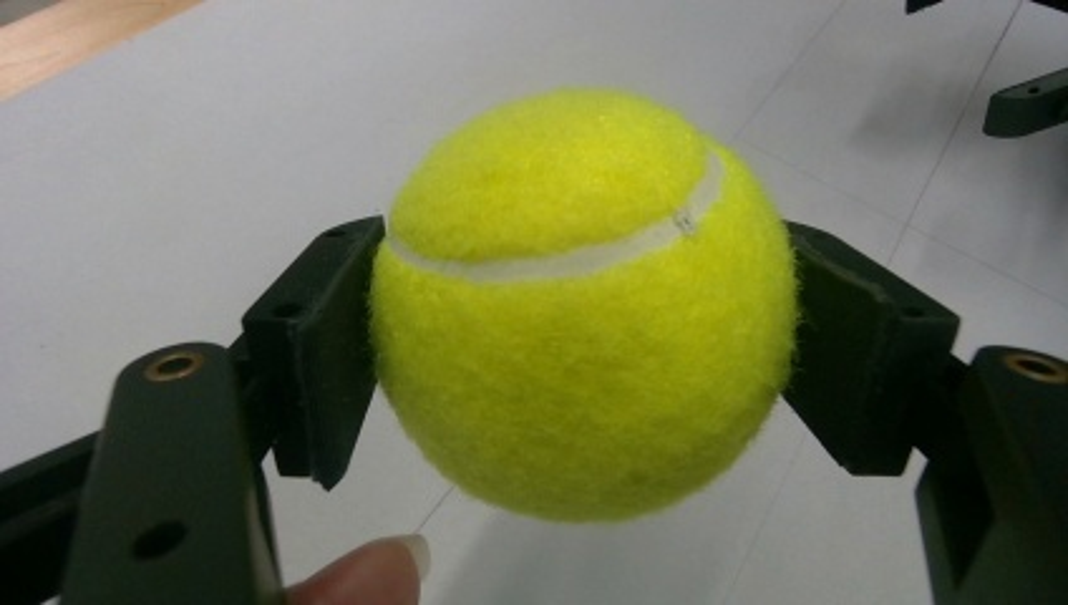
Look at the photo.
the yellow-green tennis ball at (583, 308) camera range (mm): 70
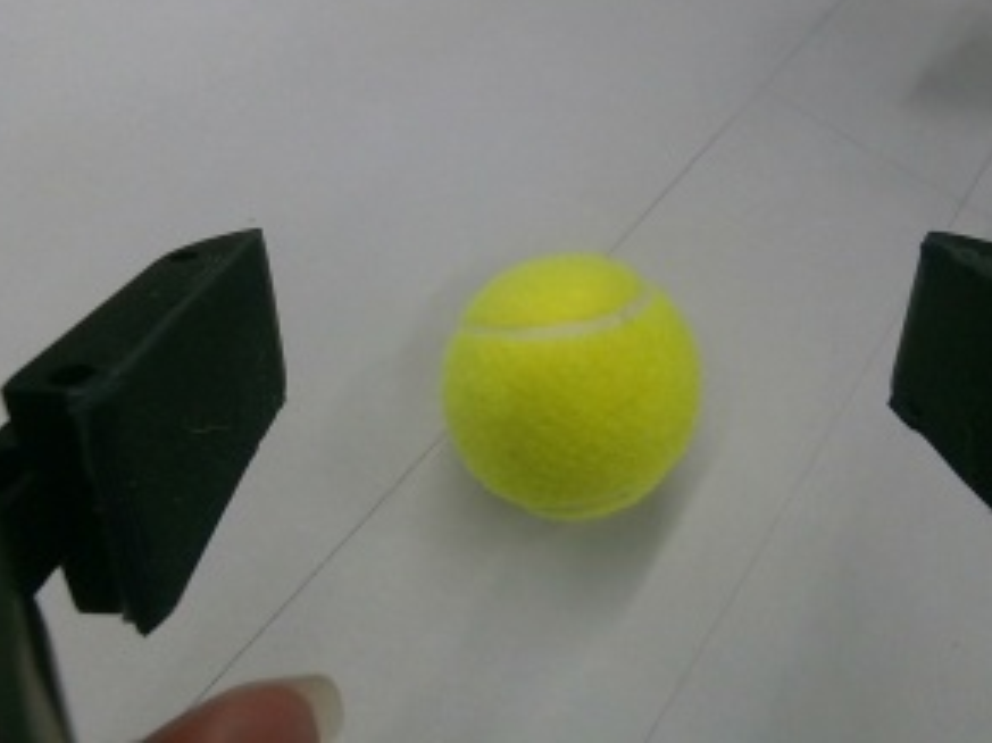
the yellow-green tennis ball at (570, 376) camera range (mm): 163
